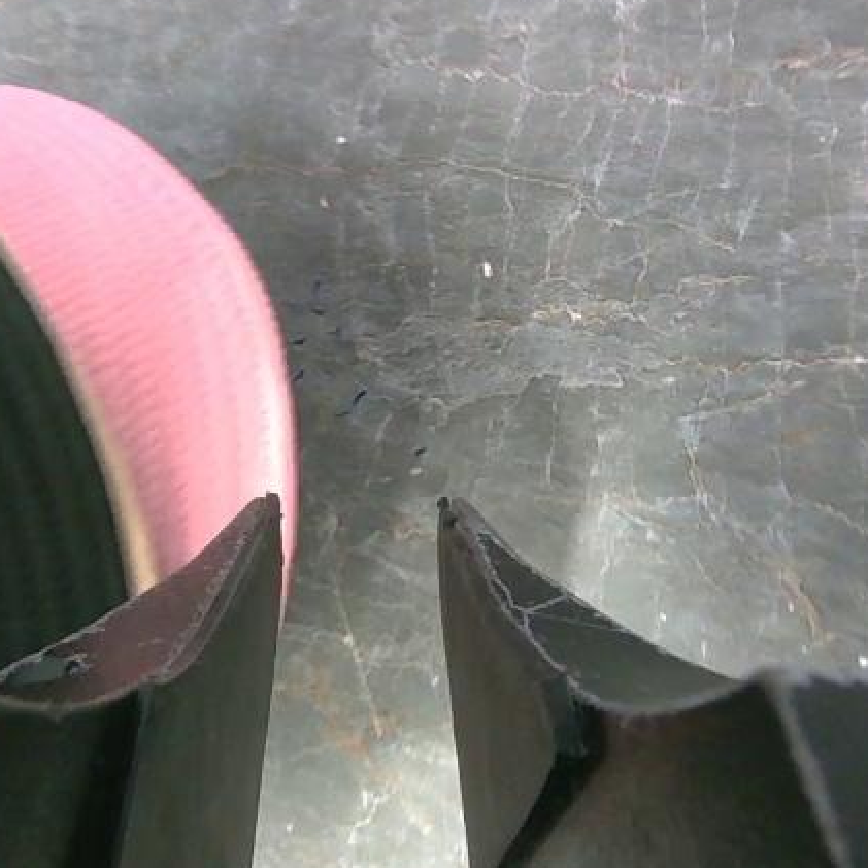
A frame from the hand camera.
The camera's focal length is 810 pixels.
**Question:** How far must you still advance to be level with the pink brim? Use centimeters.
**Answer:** Approximately 6.0 centimeters.

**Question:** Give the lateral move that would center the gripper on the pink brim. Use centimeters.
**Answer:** 4.8 centimeters to the left.

